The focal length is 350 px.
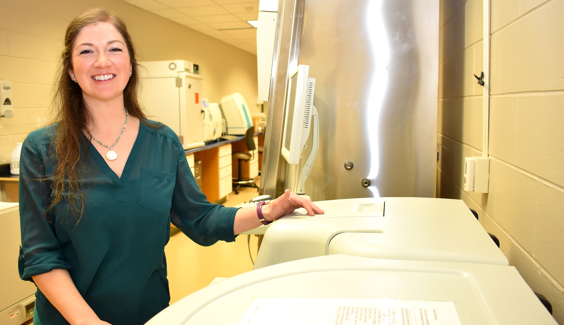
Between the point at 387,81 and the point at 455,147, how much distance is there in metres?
0.46

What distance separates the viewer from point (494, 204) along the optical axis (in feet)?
3.68

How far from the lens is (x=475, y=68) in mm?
1313

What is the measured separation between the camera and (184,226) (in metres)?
1.13

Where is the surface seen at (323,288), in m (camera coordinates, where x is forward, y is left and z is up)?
(0.56, -0.07, -0.20)

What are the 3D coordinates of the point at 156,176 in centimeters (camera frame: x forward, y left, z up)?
(102, 37, -4)

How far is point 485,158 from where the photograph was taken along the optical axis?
116cm

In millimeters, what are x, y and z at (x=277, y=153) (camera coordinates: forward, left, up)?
(1845, 23, 49)

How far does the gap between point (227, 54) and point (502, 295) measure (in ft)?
25.6

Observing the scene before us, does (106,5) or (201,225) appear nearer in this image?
(201,225)

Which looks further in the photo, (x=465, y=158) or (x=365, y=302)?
(x=465, y=158)

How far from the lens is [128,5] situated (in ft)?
14.7

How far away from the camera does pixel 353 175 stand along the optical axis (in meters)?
1.75

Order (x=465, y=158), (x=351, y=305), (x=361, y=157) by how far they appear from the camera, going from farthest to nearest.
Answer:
(x=361, y=157)
(x=465, y=158)
(x=351, y=305)

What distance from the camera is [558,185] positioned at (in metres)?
0.73

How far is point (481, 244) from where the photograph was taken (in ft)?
2.26

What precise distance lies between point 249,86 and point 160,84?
575 centimetres

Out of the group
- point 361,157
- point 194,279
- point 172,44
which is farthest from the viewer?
point 172,44

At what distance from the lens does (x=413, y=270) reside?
2.00ft

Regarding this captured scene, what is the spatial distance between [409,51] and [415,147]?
1.45 feet

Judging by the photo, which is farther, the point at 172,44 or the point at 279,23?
the point at 172,44

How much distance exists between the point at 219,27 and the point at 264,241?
19.3 feet

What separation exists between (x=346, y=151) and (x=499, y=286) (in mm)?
1231
